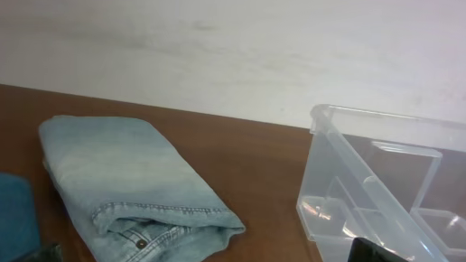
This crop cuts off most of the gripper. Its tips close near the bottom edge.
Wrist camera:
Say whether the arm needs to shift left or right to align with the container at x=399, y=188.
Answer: right
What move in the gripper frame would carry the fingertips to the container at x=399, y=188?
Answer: 25.5cm to the right / 14.2cm down / 25.6cm forward
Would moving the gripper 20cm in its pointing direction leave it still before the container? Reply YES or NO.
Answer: YES
